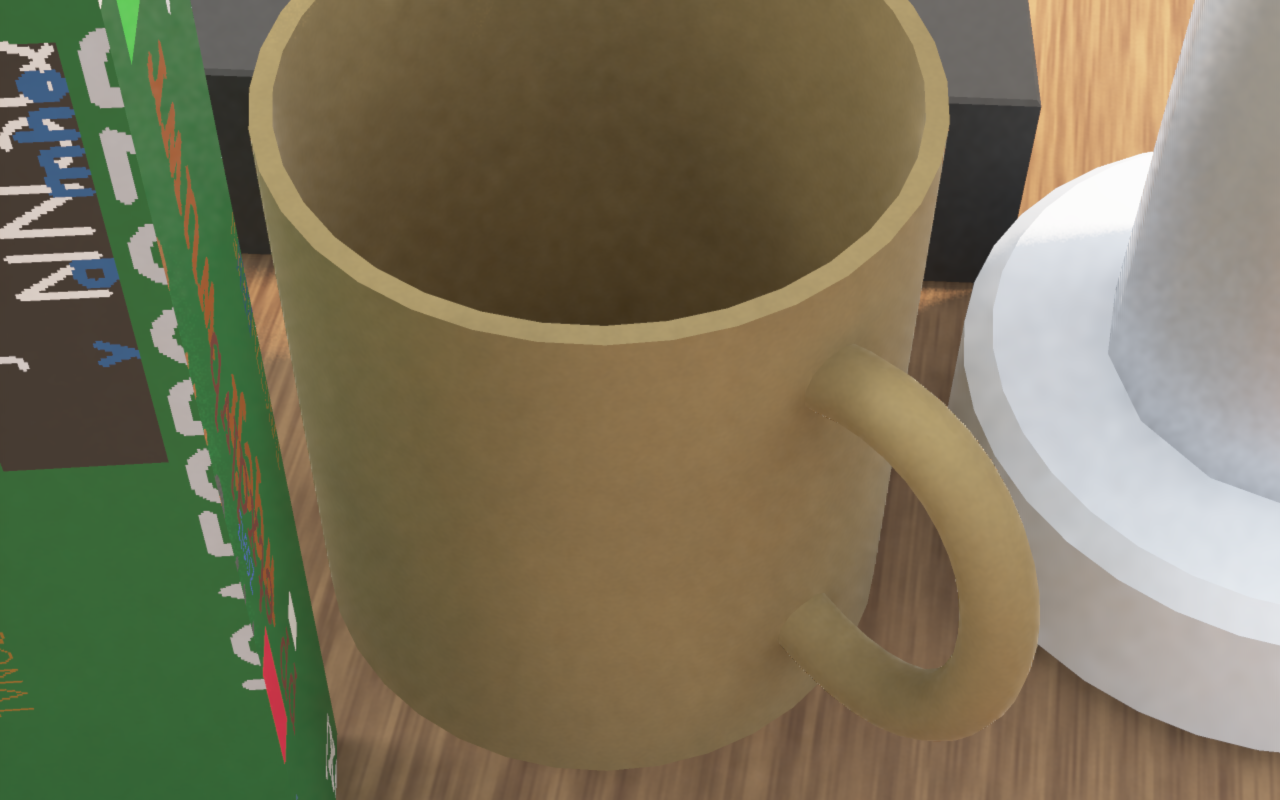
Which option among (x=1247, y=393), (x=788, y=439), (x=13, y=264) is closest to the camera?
(x=13, y=264)

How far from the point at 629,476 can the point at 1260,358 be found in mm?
92

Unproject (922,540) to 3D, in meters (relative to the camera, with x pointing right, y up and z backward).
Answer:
(0.047, -0.023, -0.335)

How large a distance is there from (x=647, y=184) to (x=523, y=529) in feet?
0.292

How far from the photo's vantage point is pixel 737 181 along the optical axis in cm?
32.4

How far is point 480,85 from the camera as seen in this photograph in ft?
1.019

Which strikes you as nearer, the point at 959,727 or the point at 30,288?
the point at 30,288

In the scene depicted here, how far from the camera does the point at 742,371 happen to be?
24.2 cm

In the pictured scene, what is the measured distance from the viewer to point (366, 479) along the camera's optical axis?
0.272 metres

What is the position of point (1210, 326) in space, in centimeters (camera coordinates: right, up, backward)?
(8.0, 1.0, -28.3)

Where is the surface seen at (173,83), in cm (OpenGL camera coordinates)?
(-4.3, 2.9, -18.9)

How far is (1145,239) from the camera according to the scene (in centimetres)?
29.4

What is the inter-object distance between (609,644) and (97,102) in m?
0.136

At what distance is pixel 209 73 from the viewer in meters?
0.342

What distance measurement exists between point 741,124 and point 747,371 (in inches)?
3.27

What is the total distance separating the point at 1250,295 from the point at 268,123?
5.20 inches

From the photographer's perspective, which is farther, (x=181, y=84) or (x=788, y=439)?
(x=788, y=439)

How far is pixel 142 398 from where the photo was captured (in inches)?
7.52

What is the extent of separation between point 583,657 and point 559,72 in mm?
92

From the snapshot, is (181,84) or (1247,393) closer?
(181,84)

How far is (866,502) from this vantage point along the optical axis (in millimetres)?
291

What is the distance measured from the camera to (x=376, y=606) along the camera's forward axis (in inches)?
11.74

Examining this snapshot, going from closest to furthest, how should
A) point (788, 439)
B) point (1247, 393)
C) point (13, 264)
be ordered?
1. point (13, 264)
2. point (788, 439)
3. point (1247, 393)
